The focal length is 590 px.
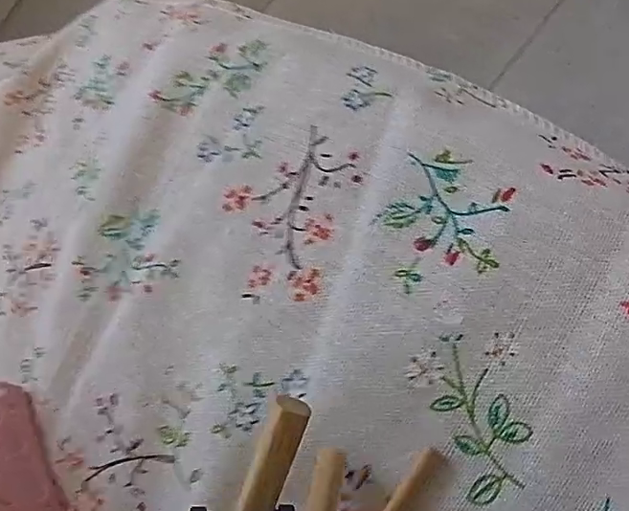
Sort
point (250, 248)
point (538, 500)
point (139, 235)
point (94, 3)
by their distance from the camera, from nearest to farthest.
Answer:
point (538, 500) < point (250, 248) < point (139, 235) < point (94, 3)

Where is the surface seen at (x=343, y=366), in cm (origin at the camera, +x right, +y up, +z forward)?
(0.8, -3.2, 16.8)

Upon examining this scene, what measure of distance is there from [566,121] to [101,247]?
0.37 metres

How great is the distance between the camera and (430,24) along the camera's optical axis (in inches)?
21.02

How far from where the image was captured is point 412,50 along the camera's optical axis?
1.751 feet

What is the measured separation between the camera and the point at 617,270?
0.14 m

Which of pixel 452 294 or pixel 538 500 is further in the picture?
pixel 452 294

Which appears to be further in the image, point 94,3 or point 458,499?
point 94,3

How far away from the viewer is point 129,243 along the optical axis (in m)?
0.23

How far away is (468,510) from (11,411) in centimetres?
18.6

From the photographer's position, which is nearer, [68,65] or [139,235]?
[139,235]

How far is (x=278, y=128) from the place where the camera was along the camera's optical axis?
211mm

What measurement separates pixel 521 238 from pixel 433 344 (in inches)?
1.51

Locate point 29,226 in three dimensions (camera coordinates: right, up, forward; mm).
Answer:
(-141, 19, 272)

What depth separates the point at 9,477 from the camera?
0.623 ft

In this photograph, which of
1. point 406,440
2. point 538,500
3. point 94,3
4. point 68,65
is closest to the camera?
point 538,500

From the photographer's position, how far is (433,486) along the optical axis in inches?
5.79

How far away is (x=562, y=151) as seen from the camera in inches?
6.66

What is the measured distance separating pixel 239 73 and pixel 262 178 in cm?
5.3

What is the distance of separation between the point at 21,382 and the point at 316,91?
0.18m

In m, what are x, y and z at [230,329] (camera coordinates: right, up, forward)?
(-0.028, -0.024, 0.192)

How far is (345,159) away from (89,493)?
154mm

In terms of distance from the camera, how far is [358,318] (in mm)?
171
